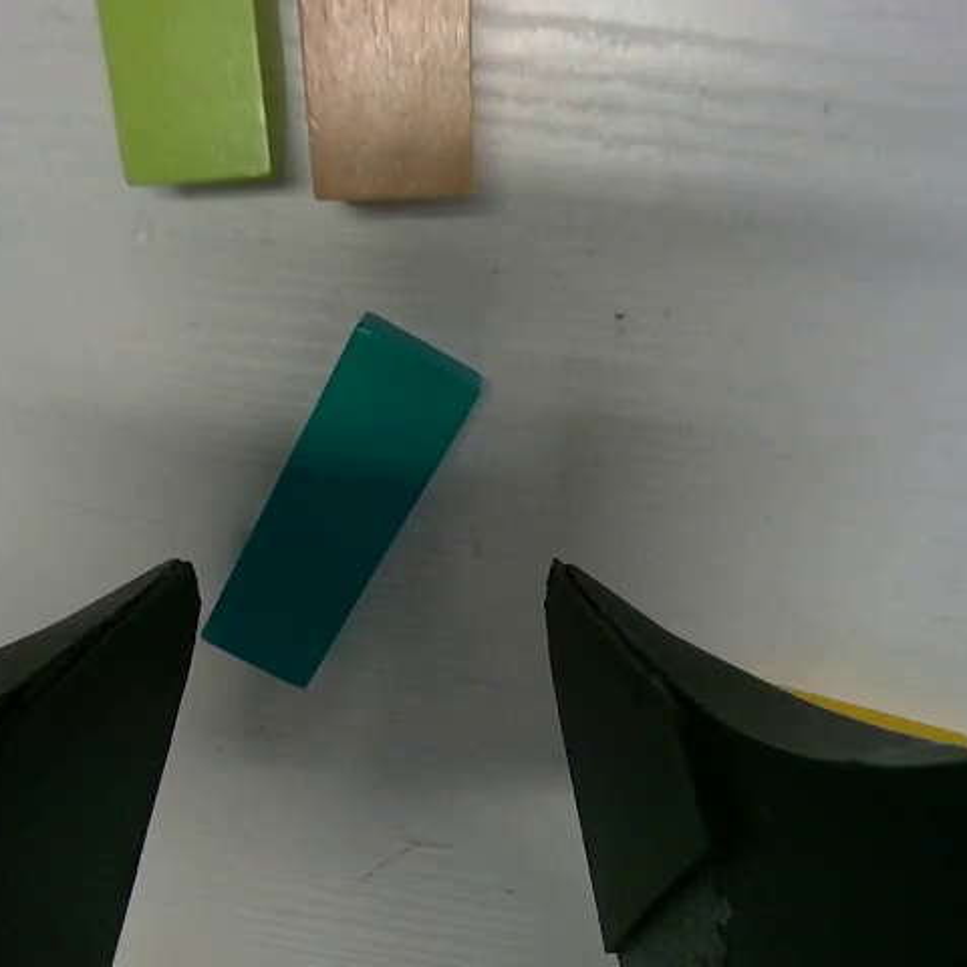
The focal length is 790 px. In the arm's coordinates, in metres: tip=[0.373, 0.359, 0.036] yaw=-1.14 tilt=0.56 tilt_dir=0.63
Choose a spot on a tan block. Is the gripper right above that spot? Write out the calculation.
Tan block: at (389, 97)
Spot straight below the gripper: (379, 565)
Offset right in the picture ≈ 0.005 m
Offset up in the picture ≈ 0.081 m
Picture right, in the arm's axes = (cos(yaw), sin(yaw)) = (cos(-1.14), sin(-1.14)) = (0.418, -0.909)
Picture up, in the arm's axes = (-sin(yaw), cos(yaw)) = (0.909, 0.418)
Move = offset right × picture right + offset up × picture up = 0.005 × (0.418, -0.909) + 0.081 × (0.909, 0.418) = (0.076, 0.029) m
Goal = tip + move = (0.373, 0.359) + (0.076, 0.029) = (0.449, 0.388) m
Length of the move = √(0.076² + 0.029²) = 0.081 m
Lined up (within 0.02 m)? 0.081 ≥ 0.02, so no
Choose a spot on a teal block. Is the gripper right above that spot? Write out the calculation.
Teal block: at (341, 500)
Spot straight below the gripper: (379, 565)
Offset right in the picture ≈ -0.007 m
Offset up in the picture ≈ 0.014 m
Picture right, in the arm's axes = (cos(yaw), sin(yaw)) = (cos(-1.14), sin(-1.14)) = (0.418, -0.909)
Picture up, in the arm's axes = (-sin(yaw), cos(yaw)) = (0.909, 0.418)
Move = offset right × picture right + offset up × picture up = -0.007 × (0.418, -0.909) + 0.014 × (0.909, 0.418) = (0.010, 0.012) m
Goal = tip + move = (0.373, 0.359) + (0.010, 0.012) = (0.383, 0.371) m
Length of the move = √(0.010² + 0.012²) = 0.016 m
Lined up (within 0.02 m)? 0.016 < 0.02, so yes
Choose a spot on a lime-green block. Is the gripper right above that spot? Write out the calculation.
Lime-green block: at (184, 91)
Spot straight below the gripper: (379, 565)
Offset right in the picture ≈ -0.027 m
Offset up in the picture ≈ 0.084 m
Picture right, in the arm's axes = (cos(yaw), sin(yaw)) = (cos(-1.14), sin(-1.14)) = (0.418, -0.909)
Picture up, in the arm's axes = (-sin(yaw), cos(yaw)) = (0.909, 0.418)
Move = offset right × picture right + offset up × picture up = -0.027 × (0.418, -0.909) + 0.084 × (0.909, 0.418) = (0.065, 0.060) m
Goal = tip + move = (0.373, 0.359) + (0.065, 0.060) = (0.438, 0.419) m
Length of the move = √(0.065² + 0.060²) = 0.088 m
Lined up (within 0.02 m)? 0.088 ≥ 0.02, so no
